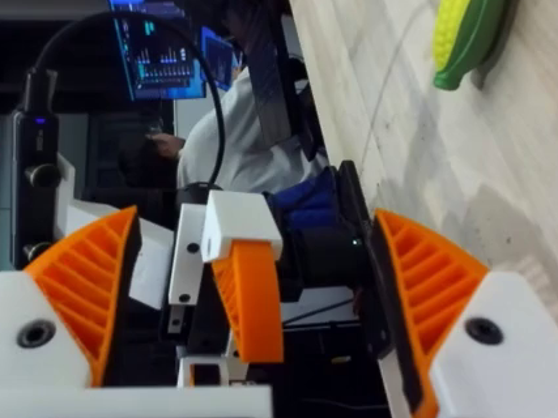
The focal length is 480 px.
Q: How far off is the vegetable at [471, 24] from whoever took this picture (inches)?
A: 10.4 in
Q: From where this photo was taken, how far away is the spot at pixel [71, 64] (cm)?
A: 228.7 cm
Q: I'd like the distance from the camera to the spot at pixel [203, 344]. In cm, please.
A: 34.3 cm
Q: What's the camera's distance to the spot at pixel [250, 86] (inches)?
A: 51.3 in
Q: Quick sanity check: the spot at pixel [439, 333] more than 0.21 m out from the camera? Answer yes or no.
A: no
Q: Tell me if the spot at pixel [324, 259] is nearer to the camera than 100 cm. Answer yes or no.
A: yes
